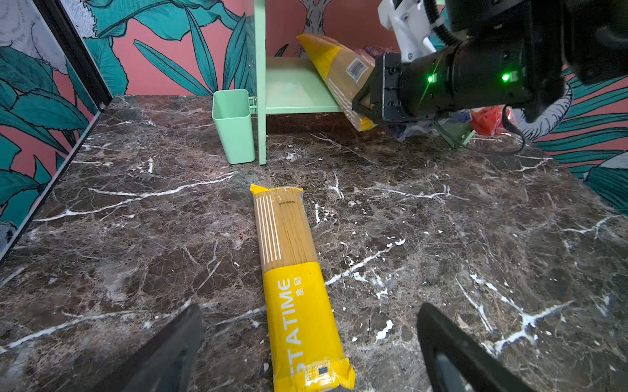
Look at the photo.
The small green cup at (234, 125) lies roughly thirteen inches from the fingertips.
